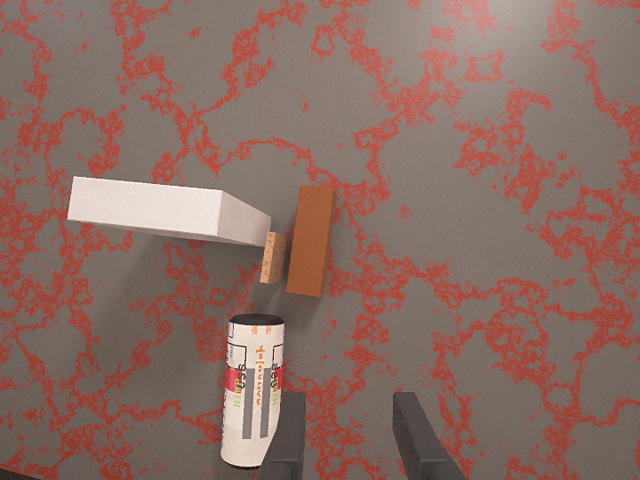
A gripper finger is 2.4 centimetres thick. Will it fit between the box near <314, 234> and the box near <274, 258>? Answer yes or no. no
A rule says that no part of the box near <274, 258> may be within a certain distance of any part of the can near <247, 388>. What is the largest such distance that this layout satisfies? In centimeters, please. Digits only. 3.4
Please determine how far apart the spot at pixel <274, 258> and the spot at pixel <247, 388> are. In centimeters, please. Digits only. 11.9
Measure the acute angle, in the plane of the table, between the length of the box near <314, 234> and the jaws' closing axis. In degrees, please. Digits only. 83
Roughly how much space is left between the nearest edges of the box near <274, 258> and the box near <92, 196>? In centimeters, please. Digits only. 1.2
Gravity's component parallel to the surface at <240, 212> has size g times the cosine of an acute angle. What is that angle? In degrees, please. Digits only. 0
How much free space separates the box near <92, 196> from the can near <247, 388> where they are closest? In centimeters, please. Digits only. 6.9
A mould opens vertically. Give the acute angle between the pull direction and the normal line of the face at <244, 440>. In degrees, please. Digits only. 4
